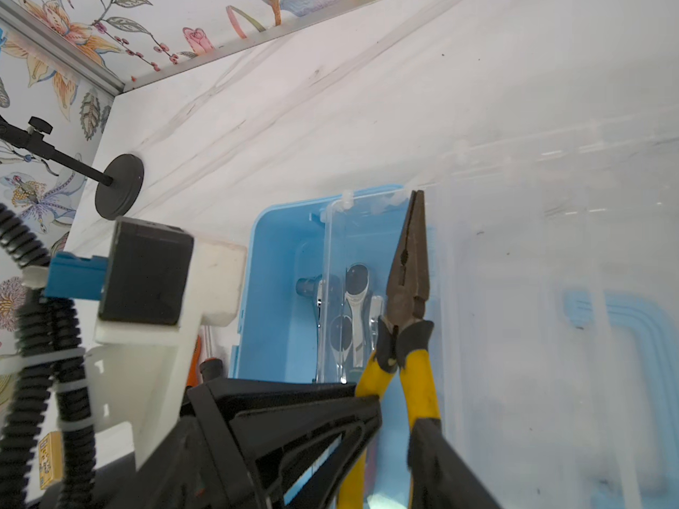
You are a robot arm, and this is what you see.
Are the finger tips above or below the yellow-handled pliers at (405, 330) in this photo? In the photo, the finger tips are below the yellow-handled pliers at (405, 330).
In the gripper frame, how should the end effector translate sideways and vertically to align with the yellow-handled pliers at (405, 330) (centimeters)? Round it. It's 5 centimeters to the right and 3 centimeters down.
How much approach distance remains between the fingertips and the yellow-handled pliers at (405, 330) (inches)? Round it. Estimated 3 inches.
